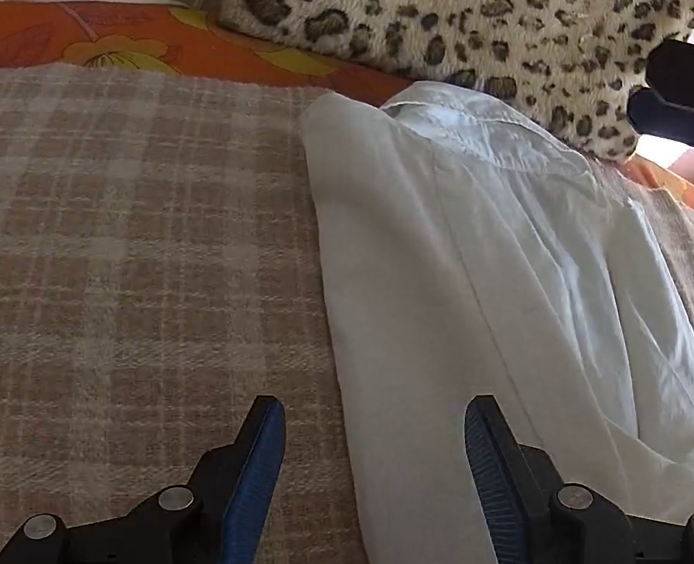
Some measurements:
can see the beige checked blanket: yes
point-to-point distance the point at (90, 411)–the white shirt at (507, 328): 135 mm
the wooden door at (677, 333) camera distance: not in view
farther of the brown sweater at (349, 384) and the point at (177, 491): not in the image
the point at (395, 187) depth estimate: 167 mm
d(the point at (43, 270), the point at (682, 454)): 289 mm
